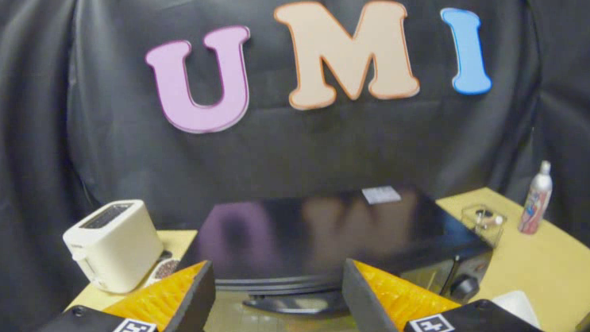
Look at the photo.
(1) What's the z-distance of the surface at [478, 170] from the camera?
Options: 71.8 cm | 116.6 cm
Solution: 71.8 cm
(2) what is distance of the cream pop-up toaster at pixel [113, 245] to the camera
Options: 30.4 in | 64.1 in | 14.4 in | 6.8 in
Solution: 14.4 in
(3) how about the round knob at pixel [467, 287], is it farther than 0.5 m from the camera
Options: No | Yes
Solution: No
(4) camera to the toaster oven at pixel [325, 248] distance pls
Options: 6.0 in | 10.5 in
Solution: 10.5 in
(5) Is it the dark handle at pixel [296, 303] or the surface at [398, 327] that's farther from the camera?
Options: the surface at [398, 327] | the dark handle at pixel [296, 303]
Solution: the dark handle at pixel [296, 303]
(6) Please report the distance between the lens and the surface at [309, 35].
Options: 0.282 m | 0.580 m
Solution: 0.580 m
